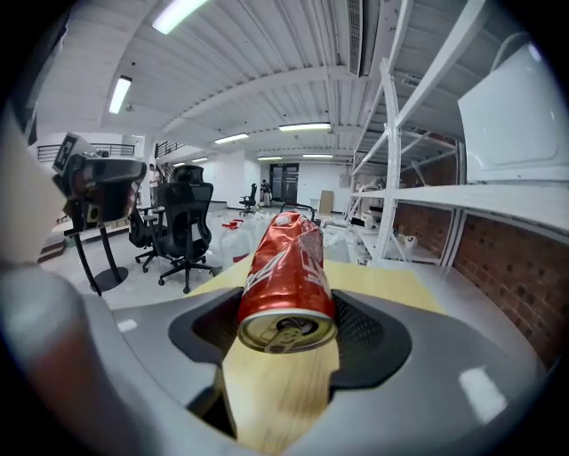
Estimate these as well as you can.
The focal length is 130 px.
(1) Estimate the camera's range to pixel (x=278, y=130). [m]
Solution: 3.469 m
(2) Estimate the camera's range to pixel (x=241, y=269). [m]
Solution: 0.400 m
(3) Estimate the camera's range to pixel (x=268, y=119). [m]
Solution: 2.939 m
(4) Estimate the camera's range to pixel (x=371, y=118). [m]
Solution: 1.050 m
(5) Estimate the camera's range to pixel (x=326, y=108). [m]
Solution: 2.253 m
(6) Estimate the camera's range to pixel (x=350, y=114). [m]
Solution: 2.334 m
